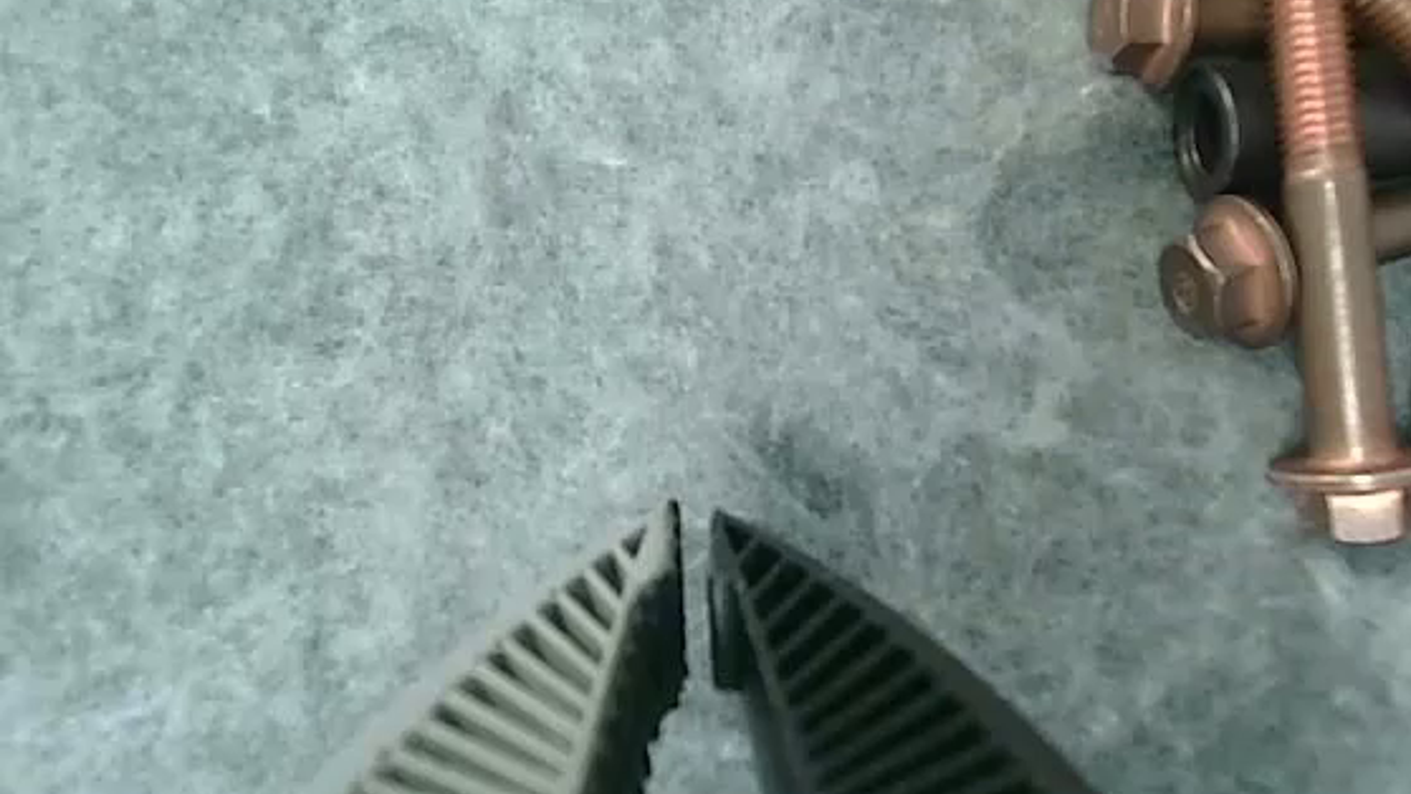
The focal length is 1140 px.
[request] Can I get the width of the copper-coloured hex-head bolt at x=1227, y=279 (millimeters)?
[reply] 16 mm
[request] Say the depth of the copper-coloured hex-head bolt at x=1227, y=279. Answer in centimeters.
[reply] 13.0 cm
